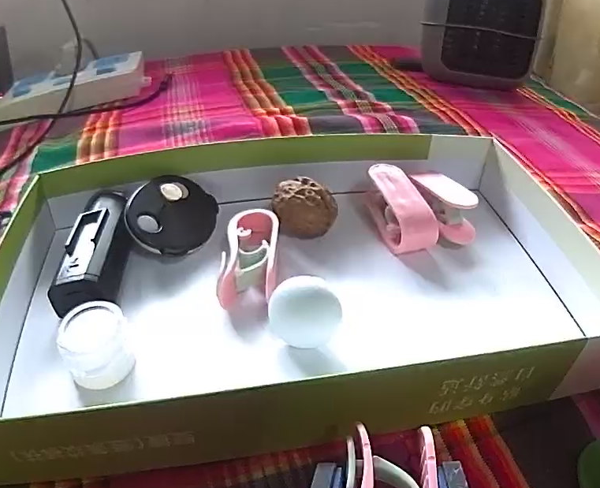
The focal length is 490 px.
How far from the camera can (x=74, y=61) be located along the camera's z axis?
0.40 meters

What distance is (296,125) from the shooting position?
328 mm

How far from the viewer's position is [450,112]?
381mm

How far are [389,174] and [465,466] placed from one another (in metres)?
0.14

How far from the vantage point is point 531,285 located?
0.669ft

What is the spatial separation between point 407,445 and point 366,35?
0.60 m

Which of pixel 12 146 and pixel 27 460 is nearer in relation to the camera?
pixel 27 460

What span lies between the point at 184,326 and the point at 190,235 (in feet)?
0.15

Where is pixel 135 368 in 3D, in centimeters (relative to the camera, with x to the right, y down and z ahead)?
(-6.1, 4.2, 16.7)

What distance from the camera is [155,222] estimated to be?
8.28 inches

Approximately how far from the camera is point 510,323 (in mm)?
184

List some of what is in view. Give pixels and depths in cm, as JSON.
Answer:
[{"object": "tray", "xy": [262, 430], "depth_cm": 13.0}]

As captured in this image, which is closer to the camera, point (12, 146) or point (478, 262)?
point (478, 262)

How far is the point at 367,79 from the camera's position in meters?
0.44

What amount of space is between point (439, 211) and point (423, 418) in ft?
0.36

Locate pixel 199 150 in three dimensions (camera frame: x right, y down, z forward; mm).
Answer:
(-49, -46, 231)

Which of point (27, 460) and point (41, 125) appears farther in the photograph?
point (41, 125)

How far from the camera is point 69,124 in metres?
0.36
